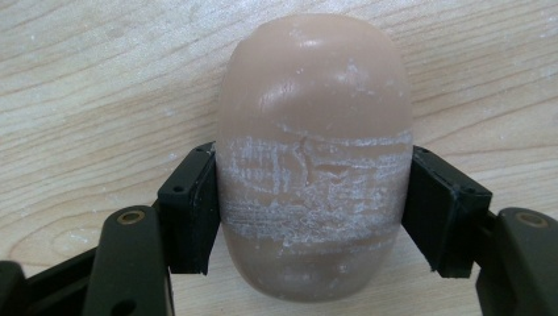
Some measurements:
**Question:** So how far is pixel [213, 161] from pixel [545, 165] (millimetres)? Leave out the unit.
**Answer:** 114

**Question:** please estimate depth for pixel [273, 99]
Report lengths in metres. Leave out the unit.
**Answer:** 0.063

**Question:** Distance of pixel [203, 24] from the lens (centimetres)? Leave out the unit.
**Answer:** 9.0

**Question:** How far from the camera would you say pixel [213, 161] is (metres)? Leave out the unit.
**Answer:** 0.077

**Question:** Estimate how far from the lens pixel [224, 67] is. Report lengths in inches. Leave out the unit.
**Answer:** 3.7

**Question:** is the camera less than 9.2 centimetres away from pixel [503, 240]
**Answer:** Yes

